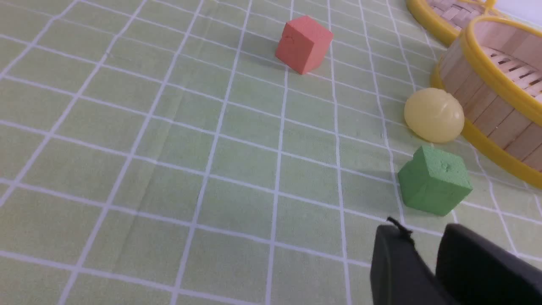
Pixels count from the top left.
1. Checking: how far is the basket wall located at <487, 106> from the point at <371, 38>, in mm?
That's roughly 162 mm.
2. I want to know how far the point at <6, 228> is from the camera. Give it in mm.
I'd say 184 mm.
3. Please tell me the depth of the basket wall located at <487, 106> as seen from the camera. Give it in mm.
Estimated at 358 mm.
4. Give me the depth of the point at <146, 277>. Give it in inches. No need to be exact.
I'd estimate 7 in.
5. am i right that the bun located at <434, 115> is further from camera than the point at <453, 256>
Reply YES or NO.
YES
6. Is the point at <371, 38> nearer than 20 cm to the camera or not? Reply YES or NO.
NO
